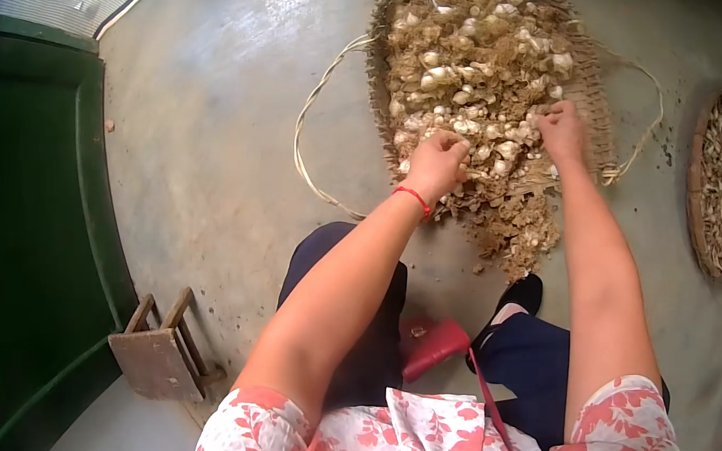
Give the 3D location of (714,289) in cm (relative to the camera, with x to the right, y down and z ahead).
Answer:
(95.3, 17.2, 50.0)

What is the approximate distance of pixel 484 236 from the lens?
59.1 cm

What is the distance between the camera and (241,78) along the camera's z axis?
60.3 centimetres

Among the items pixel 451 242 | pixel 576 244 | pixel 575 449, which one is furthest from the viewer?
pixel 451 242

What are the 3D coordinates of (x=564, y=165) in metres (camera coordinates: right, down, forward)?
(0.276, -0.087, 0.389)

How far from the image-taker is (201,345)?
68.9 centimetres

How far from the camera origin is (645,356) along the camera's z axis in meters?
0.190

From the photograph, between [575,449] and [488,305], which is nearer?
[575,449]

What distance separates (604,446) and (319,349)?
9.67 inches

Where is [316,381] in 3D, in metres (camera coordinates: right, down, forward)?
(-0.045, 0.137, 0.273)

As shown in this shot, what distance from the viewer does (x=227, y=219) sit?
0.660m

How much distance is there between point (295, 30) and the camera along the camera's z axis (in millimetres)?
573

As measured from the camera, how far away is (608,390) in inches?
7.20

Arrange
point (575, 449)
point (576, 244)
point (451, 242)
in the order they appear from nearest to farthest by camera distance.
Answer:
point (575, 449) → point (576, 244) → point (451, 242)

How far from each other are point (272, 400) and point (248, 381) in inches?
1.13

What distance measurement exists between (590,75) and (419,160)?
1.221ft

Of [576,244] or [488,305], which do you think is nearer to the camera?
[576,244]

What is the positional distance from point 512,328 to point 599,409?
342 mm

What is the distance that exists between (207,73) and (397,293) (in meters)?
0.603

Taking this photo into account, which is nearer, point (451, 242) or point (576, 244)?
point (576, 244)

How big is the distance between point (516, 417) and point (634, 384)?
261mm

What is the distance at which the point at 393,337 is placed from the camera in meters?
0.408

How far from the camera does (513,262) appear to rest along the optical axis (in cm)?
58.0
